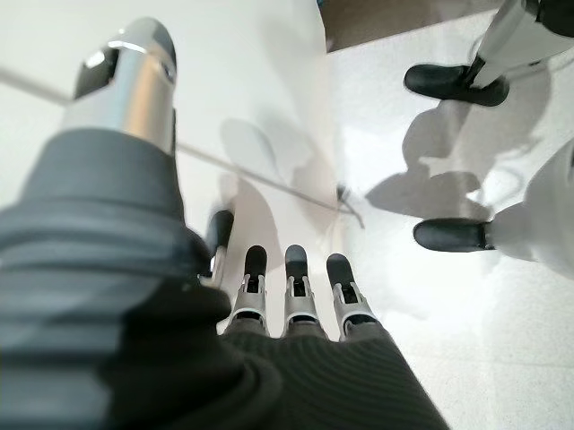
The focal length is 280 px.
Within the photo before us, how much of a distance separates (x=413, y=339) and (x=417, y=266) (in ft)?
0.486

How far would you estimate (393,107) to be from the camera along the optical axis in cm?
64.5

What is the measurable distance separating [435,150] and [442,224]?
15.9 cm

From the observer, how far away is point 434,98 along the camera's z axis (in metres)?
0.615

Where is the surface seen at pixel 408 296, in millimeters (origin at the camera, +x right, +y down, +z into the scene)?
(297, 208, 604)

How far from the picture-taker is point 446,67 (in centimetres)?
59.8

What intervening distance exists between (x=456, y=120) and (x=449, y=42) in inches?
6.81

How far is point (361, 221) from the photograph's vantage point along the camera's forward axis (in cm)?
64.1

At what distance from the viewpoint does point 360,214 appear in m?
0.643

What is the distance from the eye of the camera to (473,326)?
568 millimetres

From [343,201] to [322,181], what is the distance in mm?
210

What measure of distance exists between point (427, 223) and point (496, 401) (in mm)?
351

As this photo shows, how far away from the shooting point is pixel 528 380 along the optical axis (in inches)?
21.05

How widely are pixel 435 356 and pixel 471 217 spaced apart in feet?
0.951

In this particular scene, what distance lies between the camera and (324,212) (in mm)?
455

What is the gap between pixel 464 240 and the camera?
21.72 inches

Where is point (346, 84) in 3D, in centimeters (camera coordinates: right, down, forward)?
(18.7, -27.1, 67.7)

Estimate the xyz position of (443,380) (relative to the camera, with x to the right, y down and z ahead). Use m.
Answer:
(0.348, 0.361, 0.572)
